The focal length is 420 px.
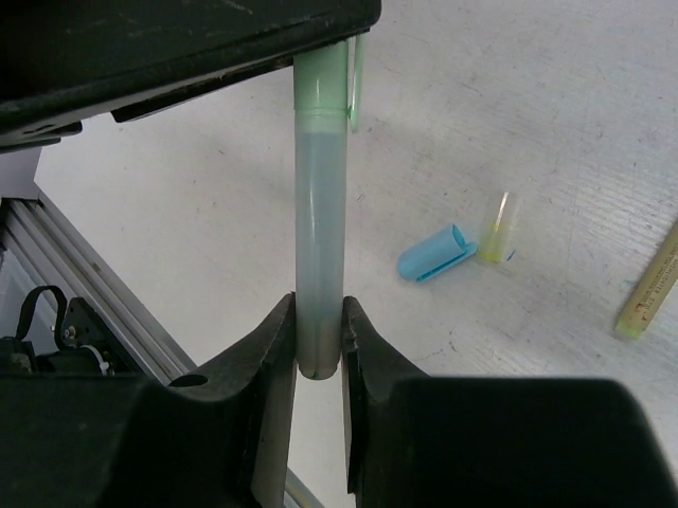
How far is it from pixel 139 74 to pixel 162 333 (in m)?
0.365

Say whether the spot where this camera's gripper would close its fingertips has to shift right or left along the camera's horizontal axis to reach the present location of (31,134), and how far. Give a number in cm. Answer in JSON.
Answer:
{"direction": "left", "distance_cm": 5.7}

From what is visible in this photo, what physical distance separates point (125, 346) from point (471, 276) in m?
0.368

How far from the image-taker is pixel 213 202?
1.172 ft

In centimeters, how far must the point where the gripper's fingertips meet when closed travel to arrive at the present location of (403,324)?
12.6

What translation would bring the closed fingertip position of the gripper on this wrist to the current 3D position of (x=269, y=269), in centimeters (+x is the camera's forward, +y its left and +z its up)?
(17.4, 4.8, 0.9)

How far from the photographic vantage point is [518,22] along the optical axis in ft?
0.745

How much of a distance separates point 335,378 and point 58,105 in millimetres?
250

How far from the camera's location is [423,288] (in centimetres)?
25.6

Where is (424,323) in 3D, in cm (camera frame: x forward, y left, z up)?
(25.6, -5.2, -3.9)

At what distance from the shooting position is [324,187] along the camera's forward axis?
0.373 feet

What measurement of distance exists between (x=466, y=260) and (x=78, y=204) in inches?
17.82

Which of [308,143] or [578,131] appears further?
[578,131]

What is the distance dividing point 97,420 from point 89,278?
0.521m

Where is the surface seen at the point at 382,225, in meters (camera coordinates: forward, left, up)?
(0.271, -0.028, 0.022)

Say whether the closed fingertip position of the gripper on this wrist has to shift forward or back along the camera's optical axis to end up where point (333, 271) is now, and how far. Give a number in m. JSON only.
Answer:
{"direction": "back", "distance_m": 0.028}

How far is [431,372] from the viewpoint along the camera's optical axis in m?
0.254

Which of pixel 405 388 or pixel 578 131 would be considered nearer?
pixel 405 388

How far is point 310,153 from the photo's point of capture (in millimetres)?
111

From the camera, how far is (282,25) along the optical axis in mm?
84

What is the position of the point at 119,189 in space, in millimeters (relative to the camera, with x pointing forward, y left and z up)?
(436, 233, 74)

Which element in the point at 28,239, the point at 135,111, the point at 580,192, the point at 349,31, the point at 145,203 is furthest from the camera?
the point at 28,239

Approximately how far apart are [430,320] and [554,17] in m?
0.179

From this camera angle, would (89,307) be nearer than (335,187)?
No

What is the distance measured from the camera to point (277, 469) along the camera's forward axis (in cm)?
8.8

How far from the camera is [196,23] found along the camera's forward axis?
0.079 metres

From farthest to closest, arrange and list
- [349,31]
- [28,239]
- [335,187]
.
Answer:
[28,239] → [335,187] → [349,31]
